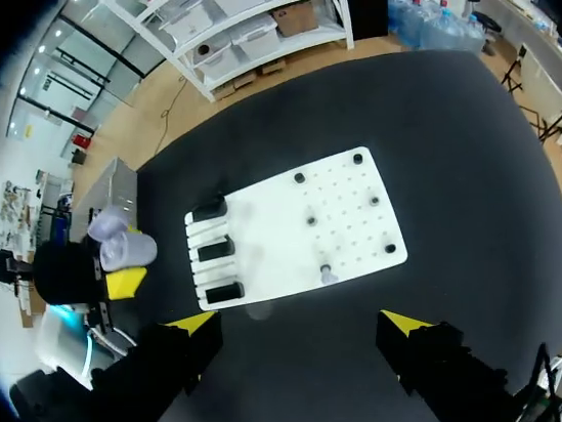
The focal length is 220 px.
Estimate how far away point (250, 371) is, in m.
0.27
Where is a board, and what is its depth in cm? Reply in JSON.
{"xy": [341, 220], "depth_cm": 26.0}
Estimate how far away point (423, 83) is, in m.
0.26
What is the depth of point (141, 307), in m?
0.33
